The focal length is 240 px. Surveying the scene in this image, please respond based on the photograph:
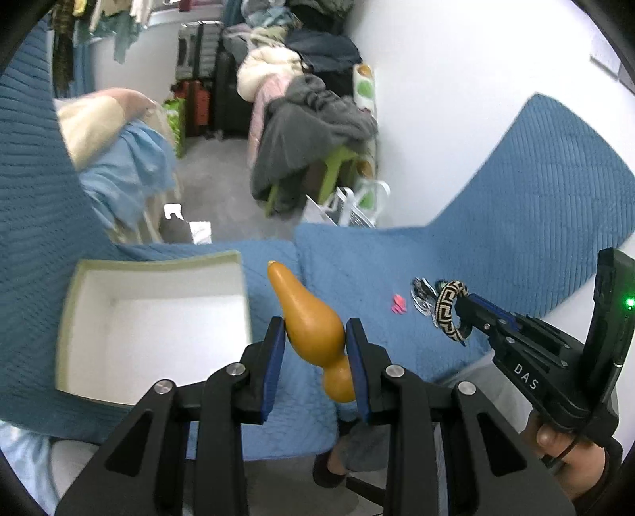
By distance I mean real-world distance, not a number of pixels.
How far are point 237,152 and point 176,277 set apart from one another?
1310 millimetres

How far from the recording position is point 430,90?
1.948 ft

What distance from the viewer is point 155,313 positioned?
1.013ft

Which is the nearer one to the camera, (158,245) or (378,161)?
(158,245)

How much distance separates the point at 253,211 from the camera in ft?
3.524

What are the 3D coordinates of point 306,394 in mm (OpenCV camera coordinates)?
(-10, 179, 297)

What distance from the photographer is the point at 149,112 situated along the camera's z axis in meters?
0.477

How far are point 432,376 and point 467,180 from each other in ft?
1.681

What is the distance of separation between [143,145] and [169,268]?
0.430 m

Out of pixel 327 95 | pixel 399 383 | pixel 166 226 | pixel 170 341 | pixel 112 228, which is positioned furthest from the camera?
pixel 166 226

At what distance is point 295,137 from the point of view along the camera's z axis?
723 millimetres

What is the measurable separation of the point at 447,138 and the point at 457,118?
0.073 m

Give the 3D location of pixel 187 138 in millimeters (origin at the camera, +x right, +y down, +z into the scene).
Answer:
(-872, -844, 1354)

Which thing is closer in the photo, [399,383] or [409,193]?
[399,383]

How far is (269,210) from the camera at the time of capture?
1.041 m

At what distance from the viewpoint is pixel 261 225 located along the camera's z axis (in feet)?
3.406

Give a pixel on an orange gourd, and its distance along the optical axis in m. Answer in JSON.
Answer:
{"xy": [309, 325], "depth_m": 0.112}

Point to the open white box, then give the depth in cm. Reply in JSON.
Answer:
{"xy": [158, 266], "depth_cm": 25.3}

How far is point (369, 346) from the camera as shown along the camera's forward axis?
9.4 centimetres
